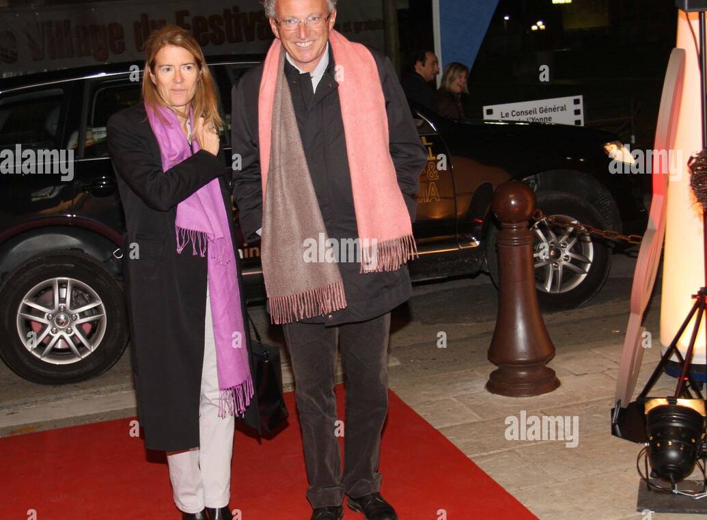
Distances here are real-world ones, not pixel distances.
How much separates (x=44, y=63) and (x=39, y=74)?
857cm

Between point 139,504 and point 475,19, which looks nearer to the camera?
point 139,504

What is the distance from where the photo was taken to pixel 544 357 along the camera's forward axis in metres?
5.27

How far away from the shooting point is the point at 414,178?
3773mm

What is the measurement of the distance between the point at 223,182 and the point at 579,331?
3593 mm

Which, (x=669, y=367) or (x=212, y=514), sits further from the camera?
(x=669, y=367)

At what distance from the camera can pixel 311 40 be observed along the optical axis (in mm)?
3459

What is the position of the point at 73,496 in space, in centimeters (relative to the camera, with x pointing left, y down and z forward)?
(131, 111, 438)

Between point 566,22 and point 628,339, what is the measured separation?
2580 inches

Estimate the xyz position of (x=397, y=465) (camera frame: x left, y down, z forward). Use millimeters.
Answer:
(-211, 979, 4484)

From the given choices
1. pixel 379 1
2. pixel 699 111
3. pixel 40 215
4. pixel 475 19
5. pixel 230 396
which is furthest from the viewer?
pixel 379 1

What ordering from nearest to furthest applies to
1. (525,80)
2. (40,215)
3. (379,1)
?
(40,215), (379,1), (525,80)

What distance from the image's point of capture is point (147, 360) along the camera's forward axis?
3.61 meters

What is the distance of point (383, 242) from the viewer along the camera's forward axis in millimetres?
3569

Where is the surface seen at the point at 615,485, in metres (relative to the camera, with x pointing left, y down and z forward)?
(-1.13, 0.97, 4.07)

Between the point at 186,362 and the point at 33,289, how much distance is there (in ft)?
9.09

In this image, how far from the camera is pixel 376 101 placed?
356cm

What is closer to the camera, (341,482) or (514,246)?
(341,482)

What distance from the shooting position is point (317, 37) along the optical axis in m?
3.47

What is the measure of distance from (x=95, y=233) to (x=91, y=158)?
49 centimetres

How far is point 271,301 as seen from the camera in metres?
3.62

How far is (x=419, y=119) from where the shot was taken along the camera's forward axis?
22.7ft

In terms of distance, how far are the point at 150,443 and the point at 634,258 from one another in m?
6.15
